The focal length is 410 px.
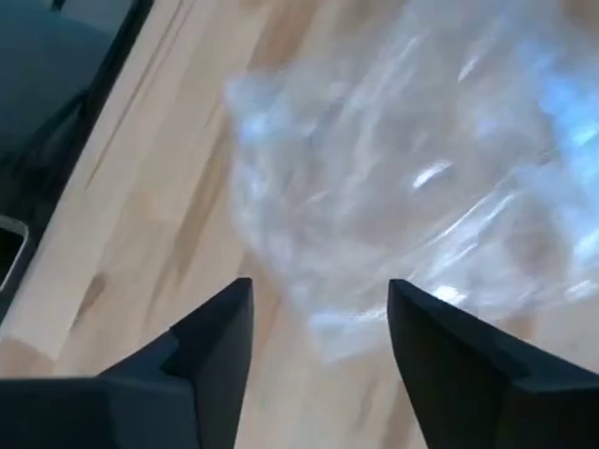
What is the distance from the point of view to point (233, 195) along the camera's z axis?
0.727ft

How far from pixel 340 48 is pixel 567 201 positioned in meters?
0.140

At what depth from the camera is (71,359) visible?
8.62 inches

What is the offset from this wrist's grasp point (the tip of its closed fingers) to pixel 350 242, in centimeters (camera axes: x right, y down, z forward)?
(1.7, -1.0, 8.6)

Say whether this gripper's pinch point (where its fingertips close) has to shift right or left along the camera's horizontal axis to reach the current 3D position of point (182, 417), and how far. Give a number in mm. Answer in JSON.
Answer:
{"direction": "left", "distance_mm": 23}

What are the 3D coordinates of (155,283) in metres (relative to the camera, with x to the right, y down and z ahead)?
(-0.079, 0.032, 0.219)

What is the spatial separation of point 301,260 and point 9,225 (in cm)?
17.5

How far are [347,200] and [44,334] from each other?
0.624 feet

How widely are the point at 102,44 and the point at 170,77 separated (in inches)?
2.93

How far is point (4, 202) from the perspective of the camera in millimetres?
230

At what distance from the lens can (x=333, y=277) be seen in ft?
0.632

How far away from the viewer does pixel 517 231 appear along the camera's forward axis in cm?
17.6

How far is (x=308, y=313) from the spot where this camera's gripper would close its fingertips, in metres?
0.085

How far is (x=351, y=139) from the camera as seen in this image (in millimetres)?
212

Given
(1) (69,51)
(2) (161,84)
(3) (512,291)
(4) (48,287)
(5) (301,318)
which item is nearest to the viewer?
(3) (512,291)

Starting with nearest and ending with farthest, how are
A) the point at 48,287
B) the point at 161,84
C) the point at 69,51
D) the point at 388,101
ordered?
the point at 388,101
the point at 48,287
the point at 161,84
the point at 69,51

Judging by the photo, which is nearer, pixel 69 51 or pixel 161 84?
pixel 161 84

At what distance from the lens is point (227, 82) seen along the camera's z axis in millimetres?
247

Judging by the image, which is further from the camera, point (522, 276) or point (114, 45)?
point (114, 45)

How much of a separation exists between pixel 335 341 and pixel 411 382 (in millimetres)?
94

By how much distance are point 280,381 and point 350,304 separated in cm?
4.7

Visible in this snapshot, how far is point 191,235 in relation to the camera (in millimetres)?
222

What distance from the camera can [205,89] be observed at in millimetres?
250

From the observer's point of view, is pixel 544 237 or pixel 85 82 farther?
pixel 85 82

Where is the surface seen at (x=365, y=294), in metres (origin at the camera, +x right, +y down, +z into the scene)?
(0.030, 0.032, 0.186)

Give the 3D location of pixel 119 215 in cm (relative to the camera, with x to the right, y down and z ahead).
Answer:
(-10.9, -0.6, 24.0)

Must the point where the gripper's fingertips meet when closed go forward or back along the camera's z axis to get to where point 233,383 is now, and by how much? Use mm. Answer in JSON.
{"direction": "back", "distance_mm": 27}
